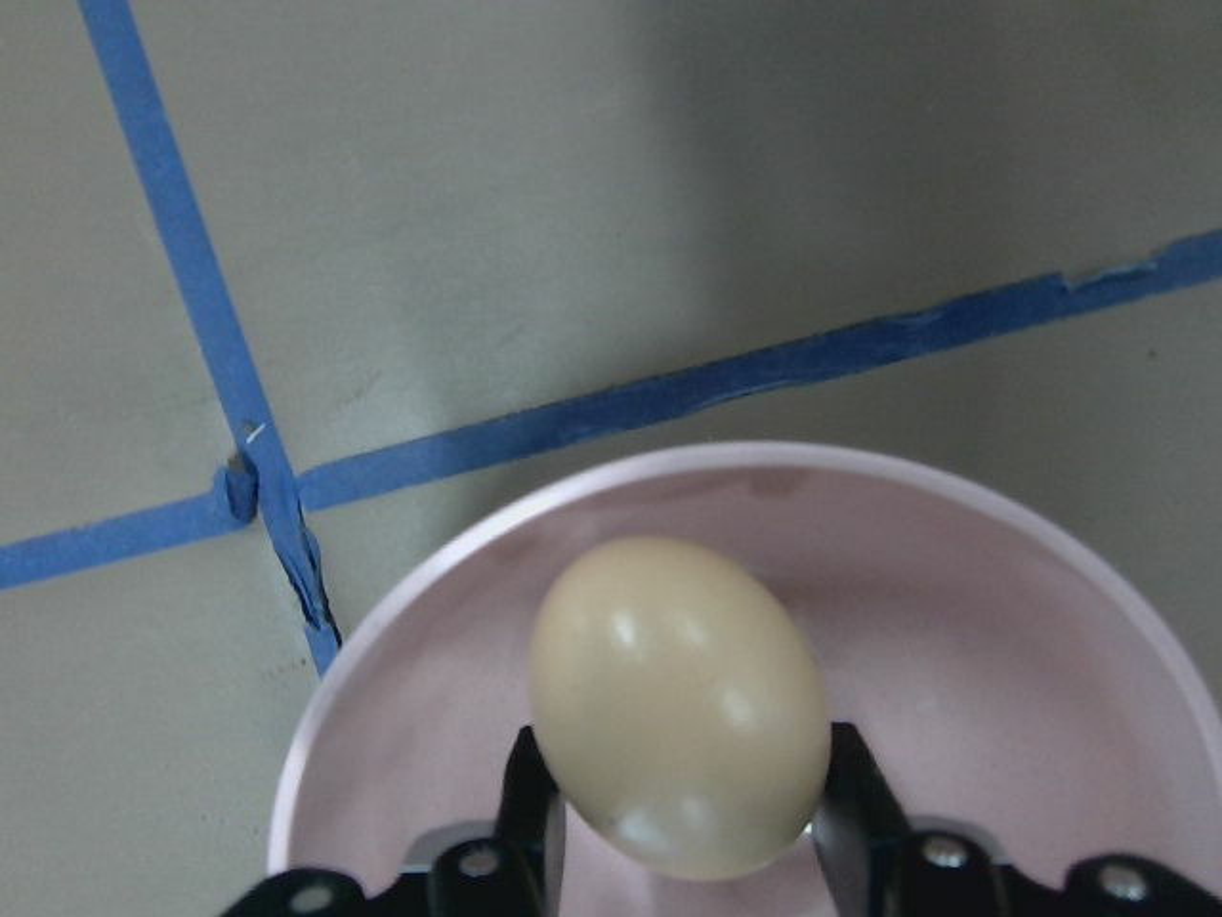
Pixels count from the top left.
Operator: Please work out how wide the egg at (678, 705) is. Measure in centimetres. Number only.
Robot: 4.8
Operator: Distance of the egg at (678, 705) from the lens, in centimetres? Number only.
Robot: 13.3
